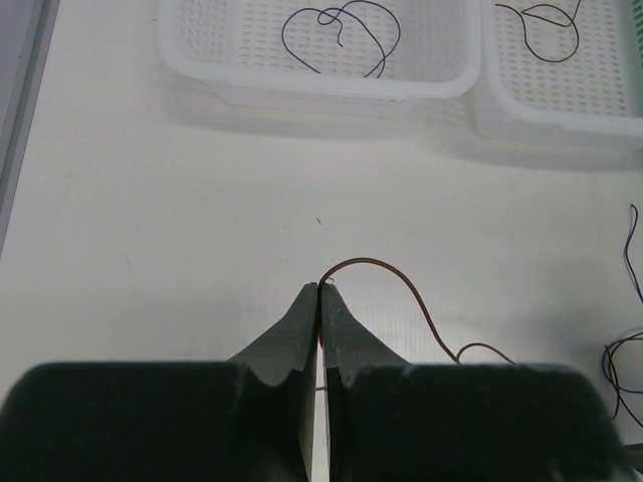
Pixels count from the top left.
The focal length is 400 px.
Looking at this photo, what's the depth of point (216, 50), in millimetres? Roughly is fine.
Answer:
395 millimeters
Looking at this photo, what's the depth of point (469, 249), in millimetres? Roughly is fine.
Answer:
393 millimeters
Looking at this photo, what's the depth of point (611, 317), in millimetres? Roughly is fine.
Answer:
383 millimeters
Looking at this photo, what's the depth of point (597, 137), in millimetres? Roughly is fine.
Answer:
365 millimeters
Looking at this photo, what's the depth of point (72, 319), in millimetres? Roughly is fine.
Answer:
363 millimeters
Looking at this photo, what's the depth of point (82, 281), in millimetres? Roughly is fine.
Answer:
371 millimeters
I want to know how far point (523, 93) is from the camera. Measure in millimetres. Roughly is fine.
Answer:
427 millimeters
How far is point (523, 93) from point (216, 50), in millimetres? Roughly is fine.
Answer:
338 millimeters
